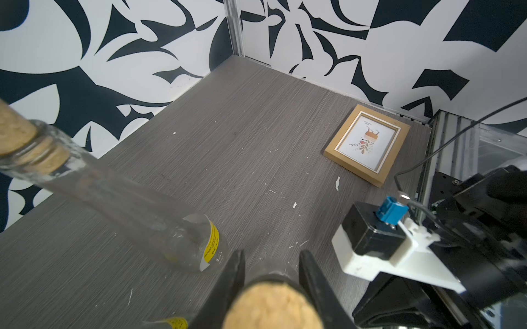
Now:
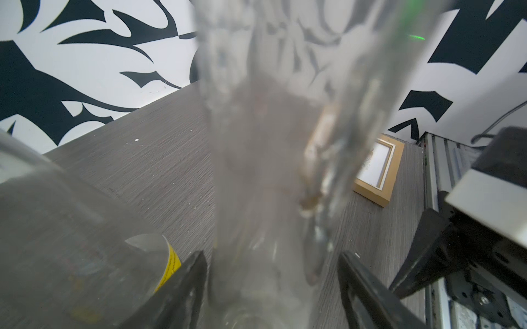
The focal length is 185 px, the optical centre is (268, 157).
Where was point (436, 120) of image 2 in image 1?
[451, 98]
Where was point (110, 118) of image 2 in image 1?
[151, 113]
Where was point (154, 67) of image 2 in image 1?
[179, 63]
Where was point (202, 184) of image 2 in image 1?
[228, 170]
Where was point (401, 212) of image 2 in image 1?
[394, 191]
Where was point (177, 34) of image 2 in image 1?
[195, 28]
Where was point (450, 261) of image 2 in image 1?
moved
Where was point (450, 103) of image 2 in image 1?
[466, 81]
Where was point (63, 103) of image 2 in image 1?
[118, 107]
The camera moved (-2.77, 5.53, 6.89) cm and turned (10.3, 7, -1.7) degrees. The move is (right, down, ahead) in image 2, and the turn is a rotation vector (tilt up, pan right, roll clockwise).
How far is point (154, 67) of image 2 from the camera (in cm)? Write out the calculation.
Same point in image 1: (179, 63)
Lens distortion: small
Corrected for the turn = (179, 63) rotated by (-10.3, -7, 1.7) degrees = (160, 94)
Disparity in y = 94 - 67 = 27 px
Pixels from centre = 94 - 157 = -63 px
Depth = (focal length · move down - pixels from centre · move ahead) / disparity = (185 · 5.53 - (-63) · 6.89) / 27 = (1023.05 - (-434.07)) / 27 = 1457.12 / 27 = 54.0 cm
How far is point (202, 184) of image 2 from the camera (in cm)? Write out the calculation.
Same point in image 1: (228, 170)
Lens distortion: small
Corrected for the turn = (228, 170) rotated by (-10.3, -7, 1.7) degrees = (201, 204)
Disparity in y = 204 - 184 = 20 px
Pixels from centre = 204 - 157 = 47 px
Depth = (focal length · move down - pixels from centre · move ahead) / disparity = (185 · 5.53 - 47 · 6.89) / 20 = (1023.05 - 323.83) / 20 = 699.22 / 20 = 35.0 cm
